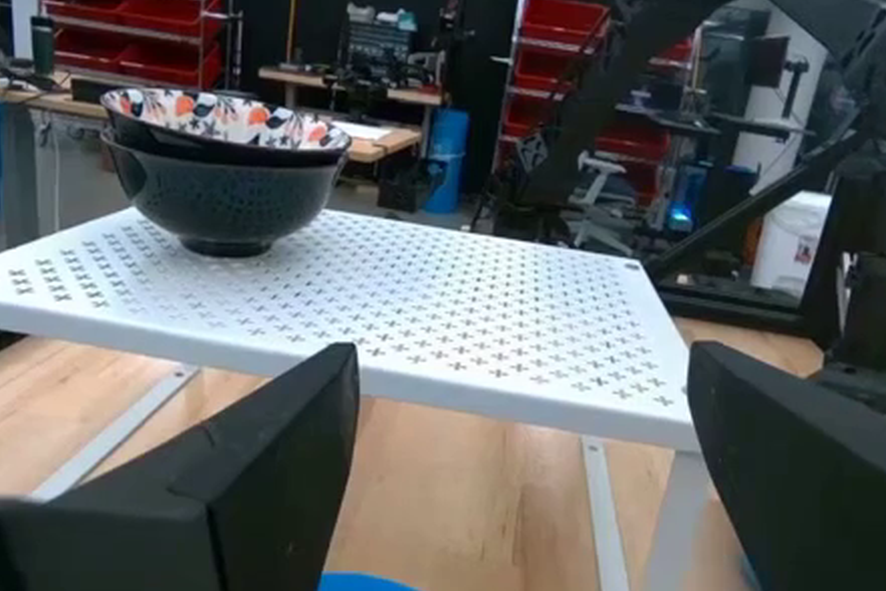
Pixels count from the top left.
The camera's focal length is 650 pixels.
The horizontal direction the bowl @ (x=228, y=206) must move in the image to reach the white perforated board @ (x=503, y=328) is right.
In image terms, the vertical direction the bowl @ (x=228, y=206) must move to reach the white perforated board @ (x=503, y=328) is down.
